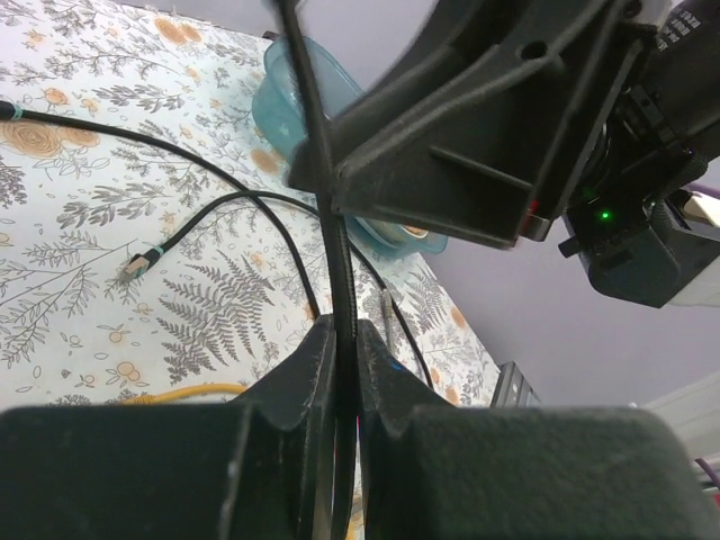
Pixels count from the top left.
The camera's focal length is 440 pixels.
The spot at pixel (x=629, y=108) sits 20.2 cm from the camera.
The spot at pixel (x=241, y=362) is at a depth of 38.0 cm.
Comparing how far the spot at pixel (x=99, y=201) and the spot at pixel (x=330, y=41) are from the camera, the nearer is the spot at pixel (x=99, y=201).
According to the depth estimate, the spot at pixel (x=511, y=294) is 78.3 cm from the camera.
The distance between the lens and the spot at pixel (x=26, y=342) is 26.9 cm.
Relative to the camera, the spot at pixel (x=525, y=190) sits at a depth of 15.4 cm.
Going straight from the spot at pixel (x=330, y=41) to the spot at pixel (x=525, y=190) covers 74.4 cm.
